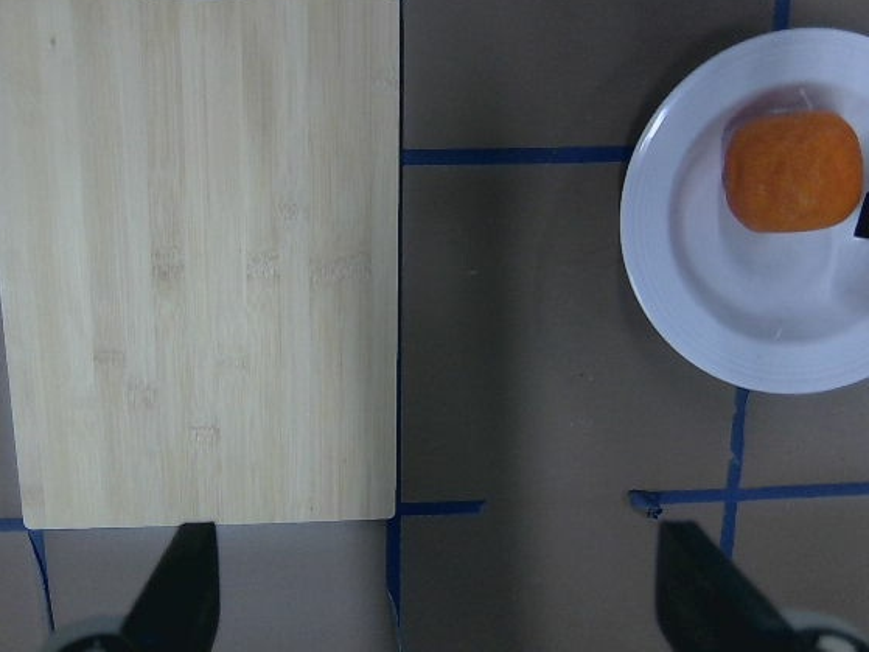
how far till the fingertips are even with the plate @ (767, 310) 0.321 metres.
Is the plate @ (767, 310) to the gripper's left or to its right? Right.
